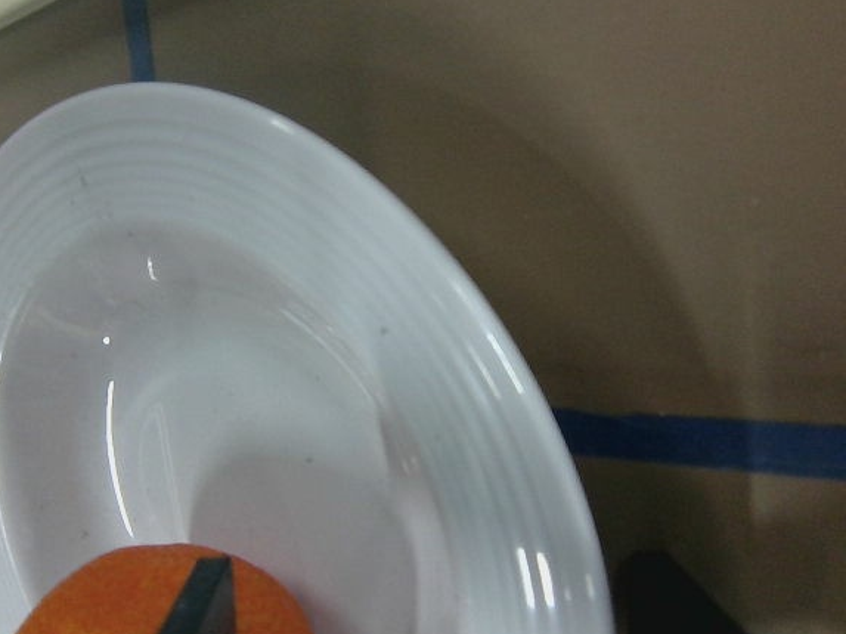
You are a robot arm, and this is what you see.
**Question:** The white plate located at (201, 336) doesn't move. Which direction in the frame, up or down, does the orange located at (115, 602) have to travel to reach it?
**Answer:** up

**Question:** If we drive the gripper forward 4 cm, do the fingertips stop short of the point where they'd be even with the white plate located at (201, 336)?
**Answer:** no

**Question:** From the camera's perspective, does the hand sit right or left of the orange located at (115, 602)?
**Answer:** right

